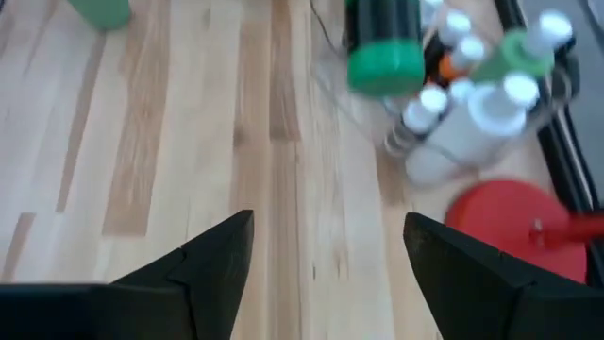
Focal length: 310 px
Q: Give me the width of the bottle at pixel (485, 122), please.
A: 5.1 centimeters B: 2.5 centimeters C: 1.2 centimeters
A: A
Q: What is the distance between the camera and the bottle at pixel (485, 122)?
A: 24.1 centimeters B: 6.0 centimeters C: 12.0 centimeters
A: A
